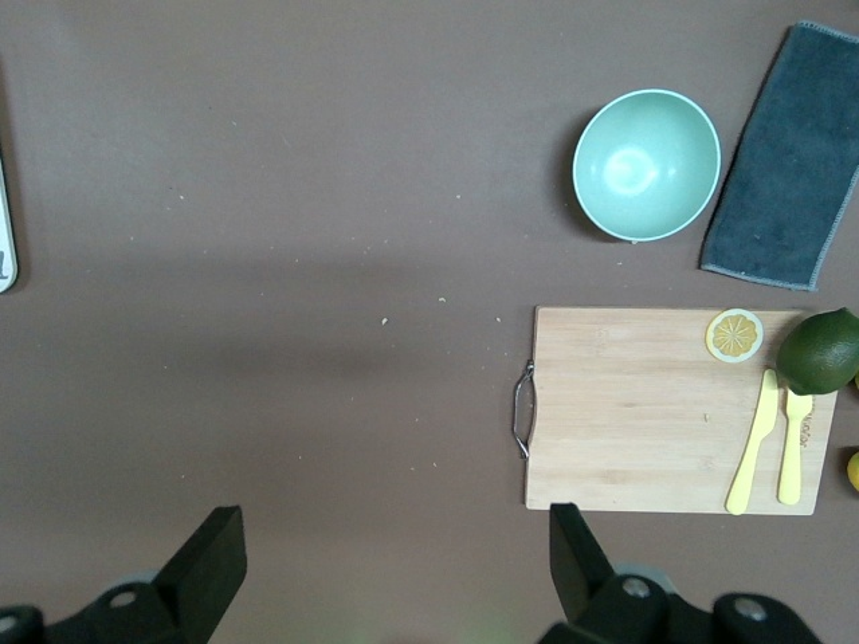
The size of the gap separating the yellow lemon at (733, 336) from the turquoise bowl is 111 mm.
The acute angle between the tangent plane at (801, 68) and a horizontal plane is 2 degrees.
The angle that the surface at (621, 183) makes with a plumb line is 85 degrees.
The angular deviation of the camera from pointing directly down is 13 degrees.
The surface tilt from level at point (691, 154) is 49 degrees.
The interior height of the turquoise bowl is 39 mm.
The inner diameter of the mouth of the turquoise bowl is 124 mm.
